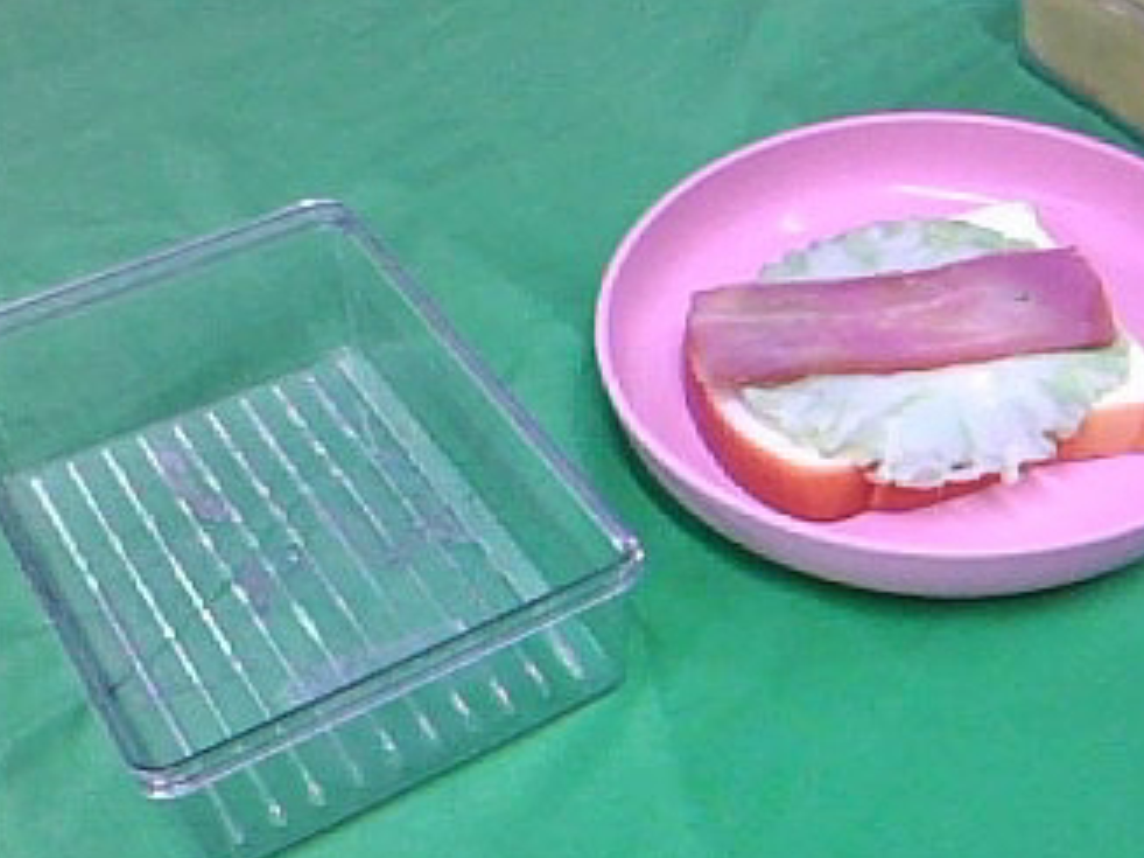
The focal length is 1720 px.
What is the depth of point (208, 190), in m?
0.622
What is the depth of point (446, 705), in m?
0.431
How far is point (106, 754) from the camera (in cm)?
45.4
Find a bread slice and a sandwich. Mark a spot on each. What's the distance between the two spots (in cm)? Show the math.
Bread slice: pixel (792, 478), depth ~ 49.4 cm
Sandwich: pixel (911, 362), depth ~ 50.9 cm
Offset across the image ~ 5.0 cm
Depth offset = 50.9 - 49.4 = 1.5 cm
Distance = sqrt(offset across the image**2 + depth offset**2) = sqrt(5.0**2 + 1.5**2) = 5.2 cm
